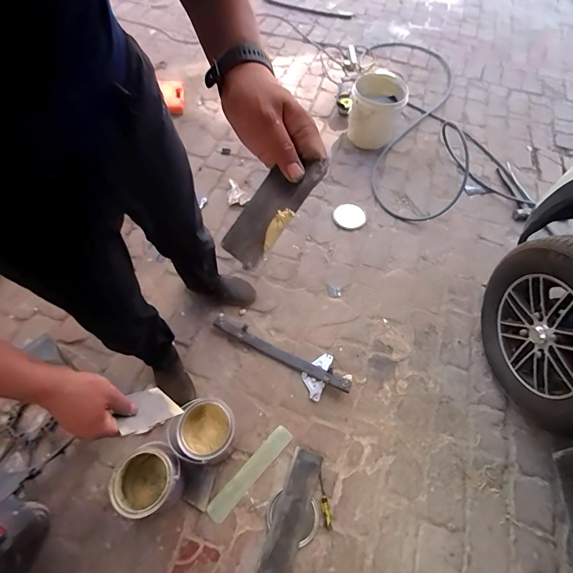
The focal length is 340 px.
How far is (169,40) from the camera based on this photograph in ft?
7.184

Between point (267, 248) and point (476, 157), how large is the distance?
1881 millimetres

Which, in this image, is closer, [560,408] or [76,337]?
[560,408]

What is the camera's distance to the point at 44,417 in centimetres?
105.4

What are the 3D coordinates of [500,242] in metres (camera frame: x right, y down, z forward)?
(0.945, -0.195, 1.494)

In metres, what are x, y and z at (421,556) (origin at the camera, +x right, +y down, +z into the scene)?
(0.372, 0.746, 0.933)

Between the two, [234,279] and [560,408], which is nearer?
[560,408]

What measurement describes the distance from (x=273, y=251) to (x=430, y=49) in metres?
1.978

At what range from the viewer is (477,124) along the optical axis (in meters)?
1.925

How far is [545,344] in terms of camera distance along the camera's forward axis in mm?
962

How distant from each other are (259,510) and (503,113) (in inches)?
96.36

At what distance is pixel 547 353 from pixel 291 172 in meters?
1.004

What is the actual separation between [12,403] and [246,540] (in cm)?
83.7

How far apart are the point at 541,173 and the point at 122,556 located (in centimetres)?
233.2

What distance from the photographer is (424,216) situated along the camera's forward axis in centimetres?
159.6

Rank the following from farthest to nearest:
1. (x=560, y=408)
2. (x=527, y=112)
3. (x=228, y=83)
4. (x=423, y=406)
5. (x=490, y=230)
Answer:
(x=527, y=112)
(x=490, y=230)
(x=423, y=406)
(x=560, y=408)
(x=228, y=83)

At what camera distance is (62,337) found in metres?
1.203

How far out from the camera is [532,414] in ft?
3.326

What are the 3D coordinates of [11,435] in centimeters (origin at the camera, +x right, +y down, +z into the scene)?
(-83.8, 45.5, 103.0)

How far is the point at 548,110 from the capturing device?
1963 millimetres

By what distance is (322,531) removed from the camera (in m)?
0.948

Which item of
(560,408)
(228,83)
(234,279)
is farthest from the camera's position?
(234,279)

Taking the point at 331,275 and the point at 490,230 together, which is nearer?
the point at 331,275
